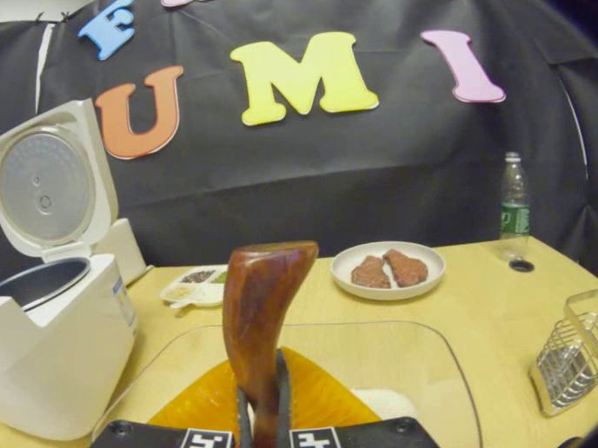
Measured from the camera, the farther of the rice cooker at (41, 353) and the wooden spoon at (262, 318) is the rice cooker.
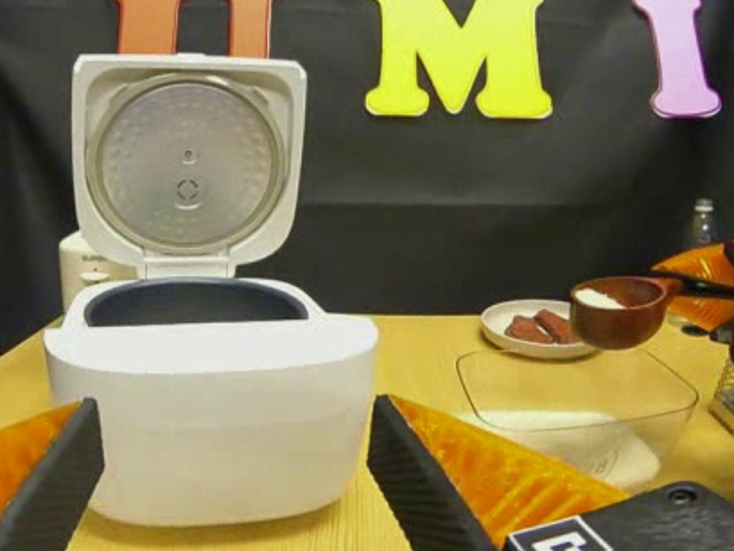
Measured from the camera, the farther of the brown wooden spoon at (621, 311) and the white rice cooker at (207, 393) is the brown wooden spoon.
